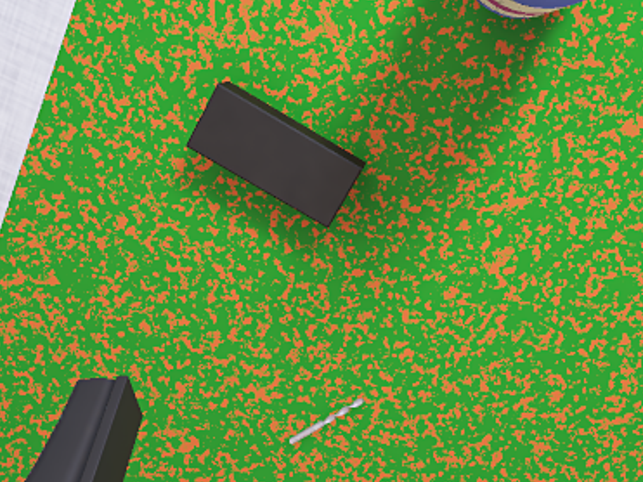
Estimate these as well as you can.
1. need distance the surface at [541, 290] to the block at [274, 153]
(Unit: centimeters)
16 cm.
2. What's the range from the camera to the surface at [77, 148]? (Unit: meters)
0.42 m.
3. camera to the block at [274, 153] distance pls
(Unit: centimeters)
38 cm.
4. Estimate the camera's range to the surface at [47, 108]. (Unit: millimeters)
417 mm.
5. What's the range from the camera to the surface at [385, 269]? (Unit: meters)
0.41 m.
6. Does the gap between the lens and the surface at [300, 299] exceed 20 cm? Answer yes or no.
Yes.
